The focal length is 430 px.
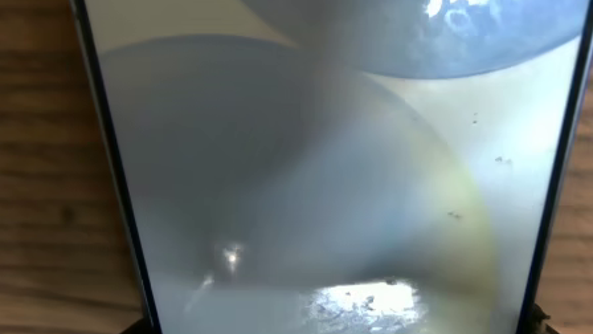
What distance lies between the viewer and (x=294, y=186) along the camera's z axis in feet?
0.241

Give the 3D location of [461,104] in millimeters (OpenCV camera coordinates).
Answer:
(26, -10, 68)

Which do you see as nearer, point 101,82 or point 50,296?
point 101,82

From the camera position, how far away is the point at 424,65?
66mm

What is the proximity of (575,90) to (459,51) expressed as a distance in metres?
0.020

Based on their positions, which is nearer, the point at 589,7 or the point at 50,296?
the point at 589,7

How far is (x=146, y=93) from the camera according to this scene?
6.9cm

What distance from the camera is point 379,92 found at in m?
0.068

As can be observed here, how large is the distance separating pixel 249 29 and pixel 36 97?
0.134ft

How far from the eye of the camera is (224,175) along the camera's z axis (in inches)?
2.88

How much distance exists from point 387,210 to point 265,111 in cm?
2.7

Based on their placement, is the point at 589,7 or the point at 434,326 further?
the point at 434,326

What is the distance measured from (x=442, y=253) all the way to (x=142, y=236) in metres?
0.054

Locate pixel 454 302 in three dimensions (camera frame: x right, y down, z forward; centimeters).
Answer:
(3.1, 2.6, 8.1)

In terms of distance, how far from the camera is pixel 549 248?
89mm

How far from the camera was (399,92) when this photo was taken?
6.7 cm

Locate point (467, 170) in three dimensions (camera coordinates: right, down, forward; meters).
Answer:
(0.029, 0.001, 0.071)

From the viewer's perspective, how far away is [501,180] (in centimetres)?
7.2

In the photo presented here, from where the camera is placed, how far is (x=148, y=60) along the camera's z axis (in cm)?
6.7
